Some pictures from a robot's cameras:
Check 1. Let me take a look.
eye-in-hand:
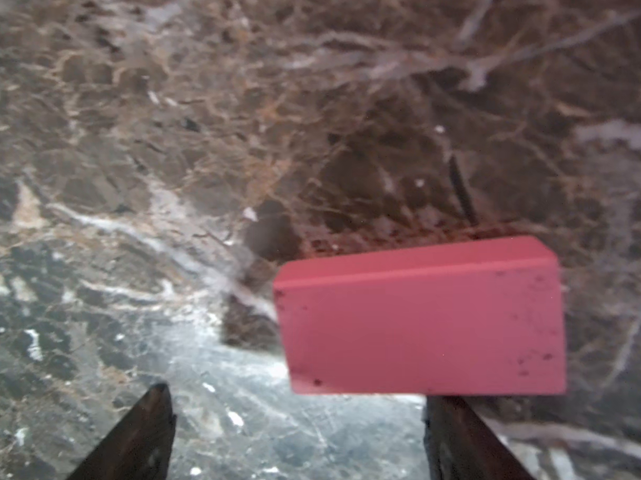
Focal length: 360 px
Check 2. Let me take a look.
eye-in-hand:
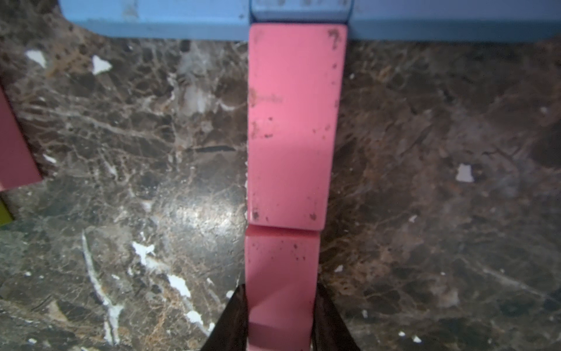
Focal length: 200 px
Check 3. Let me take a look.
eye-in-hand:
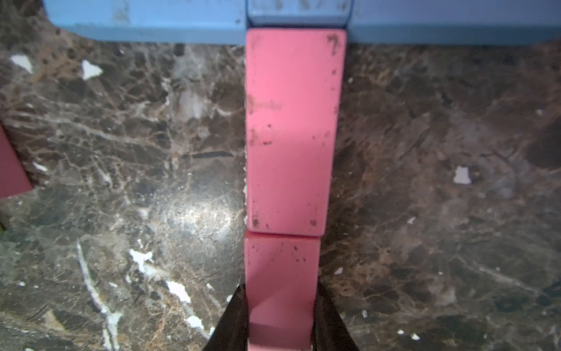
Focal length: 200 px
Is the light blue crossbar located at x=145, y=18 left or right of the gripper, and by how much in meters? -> 0.039 meters left
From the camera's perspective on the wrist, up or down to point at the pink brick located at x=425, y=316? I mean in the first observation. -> up
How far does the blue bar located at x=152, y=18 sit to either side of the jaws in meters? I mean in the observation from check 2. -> 0.039 meters left
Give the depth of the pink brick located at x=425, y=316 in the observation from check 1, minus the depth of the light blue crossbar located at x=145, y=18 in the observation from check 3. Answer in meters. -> 0.020 meters
